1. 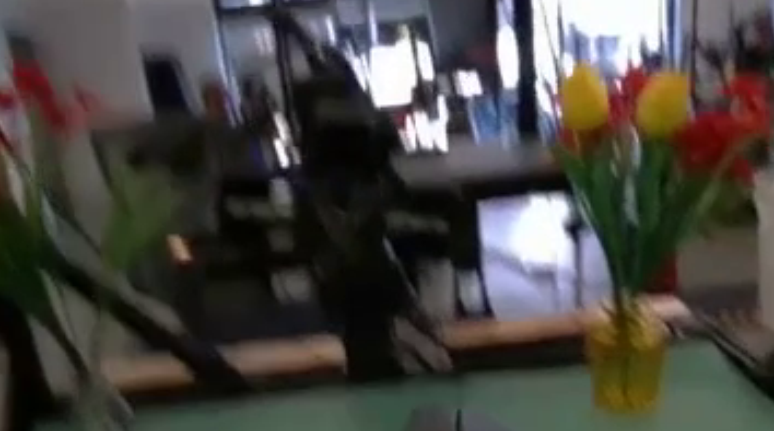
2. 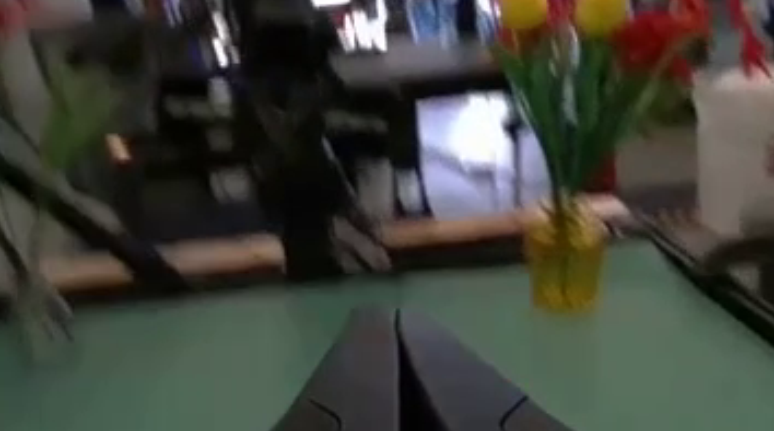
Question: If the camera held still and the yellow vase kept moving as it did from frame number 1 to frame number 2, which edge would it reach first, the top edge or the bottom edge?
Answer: The top edge

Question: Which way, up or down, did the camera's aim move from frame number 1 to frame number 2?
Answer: Down

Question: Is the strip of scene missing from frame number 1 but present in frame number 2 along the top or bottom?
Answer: Bottom

